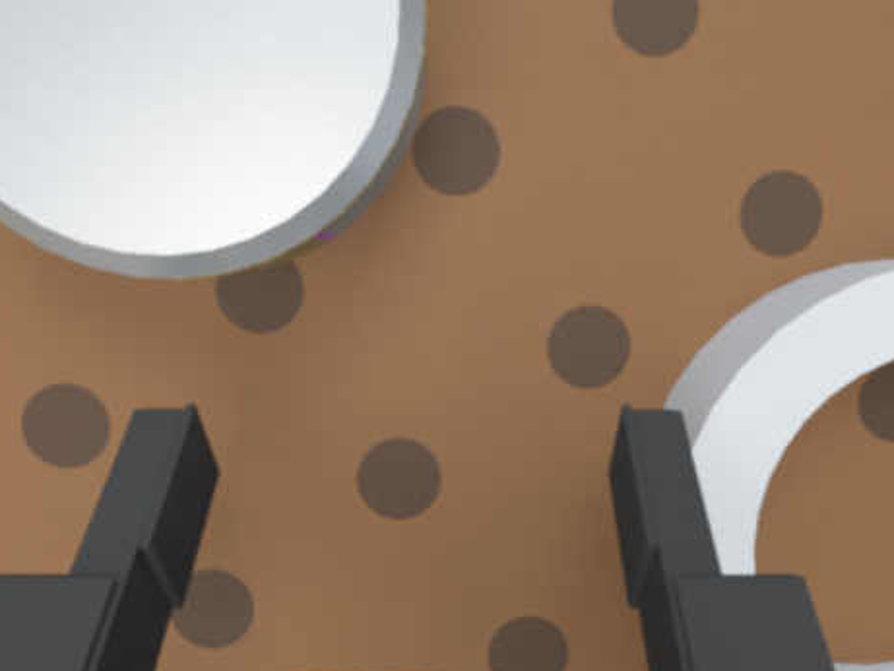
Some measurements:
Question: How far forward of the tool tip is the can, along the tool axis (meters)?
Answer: Roughly 0.028 meters ahead of the tips.

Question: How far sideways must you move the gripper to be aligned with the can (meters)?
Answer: 0.037 meters left or so.

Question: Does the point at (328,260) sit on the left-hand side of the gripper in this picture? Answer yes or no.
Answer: Yes.

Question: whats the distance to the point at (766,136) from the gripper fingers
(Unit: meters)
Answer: Roughly 0.096 meters.

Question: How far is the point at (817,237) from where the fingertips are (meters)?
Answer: Close to 0.096 meters.

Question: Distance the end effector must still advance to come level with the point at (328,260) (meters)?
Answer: I'd say 0.038 meters.

